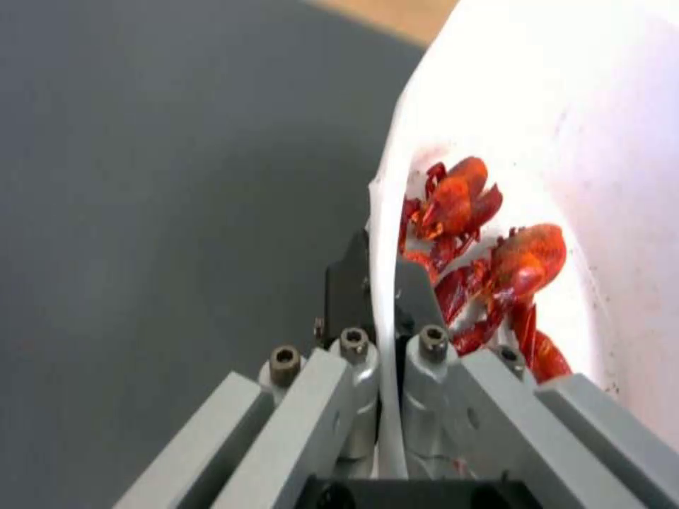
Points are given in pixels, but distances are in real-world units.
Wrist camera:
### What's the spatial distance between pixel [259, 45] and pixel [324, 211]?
122 mm

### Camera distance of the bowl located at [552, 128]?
199 mm

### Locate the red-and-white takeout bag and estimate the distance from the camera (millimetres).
can't see any red-and-white takeout bag

